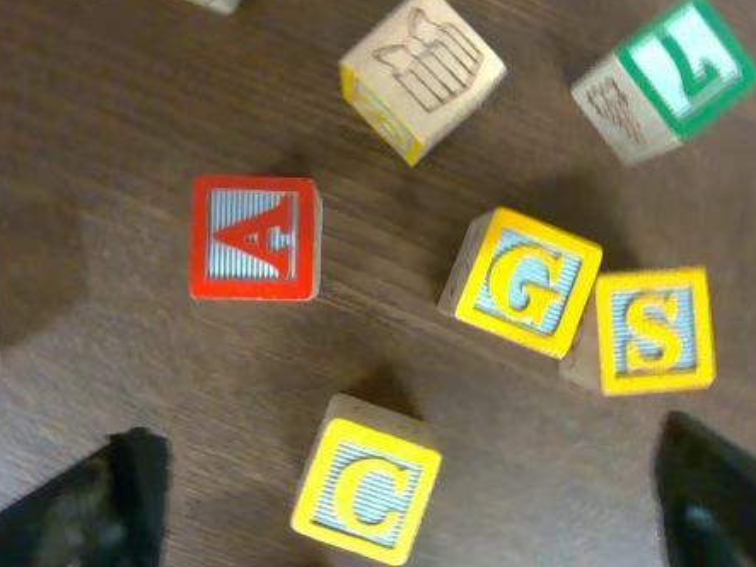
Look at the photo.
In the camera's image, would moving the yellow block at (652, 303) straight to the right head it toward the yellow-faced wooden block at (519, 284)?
No.
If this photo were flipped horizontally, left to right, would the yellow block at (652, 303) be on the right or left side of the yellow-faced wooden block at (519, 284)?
Left.
